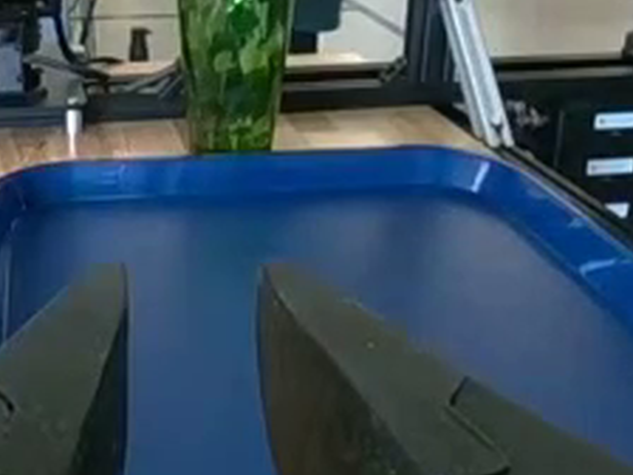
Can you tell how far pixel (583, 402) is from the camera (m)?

It's 0.444 metres away.

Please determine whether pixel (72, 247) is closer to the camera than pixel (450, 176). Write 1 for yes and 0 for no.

1

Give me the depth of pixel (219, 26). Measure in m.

About 0.655 metres from the camera.

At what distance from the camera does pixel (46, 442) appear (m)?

About 0.063 metres from the camera.

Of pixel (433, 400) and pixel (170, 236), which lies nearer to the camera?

Pretty sure it's pixel (433, 400).

